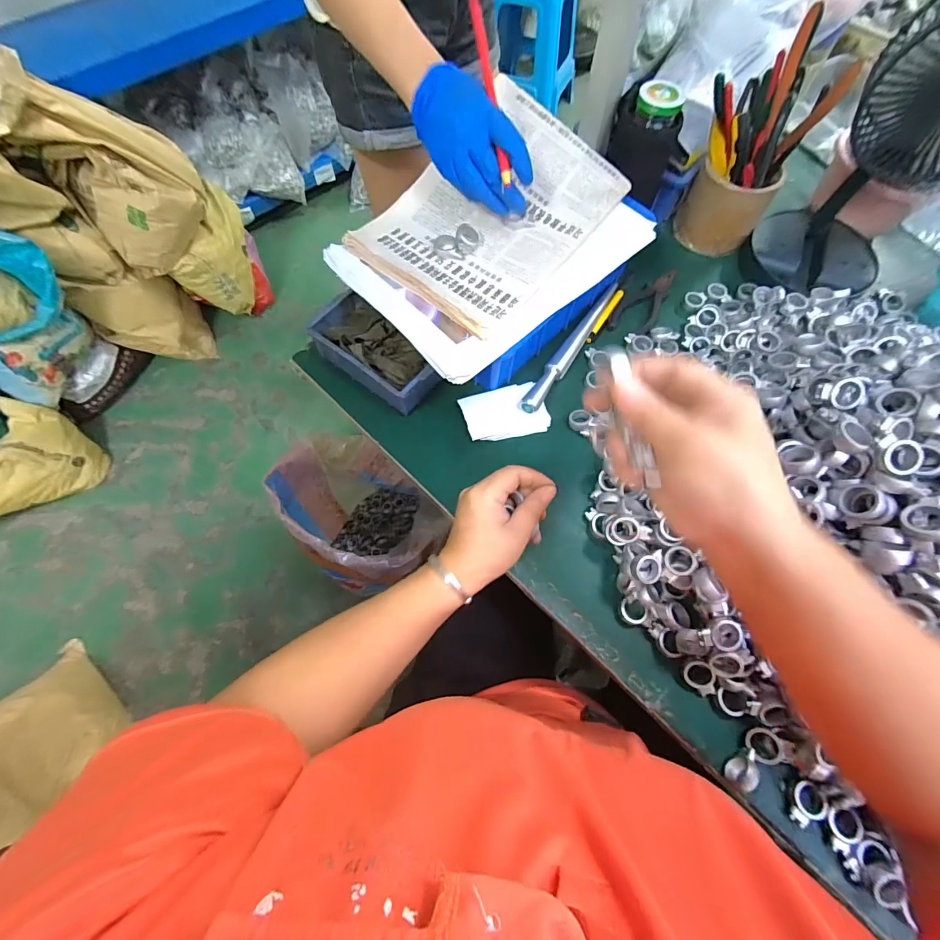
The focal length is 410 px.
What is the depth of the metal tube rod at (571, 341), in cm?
49.5
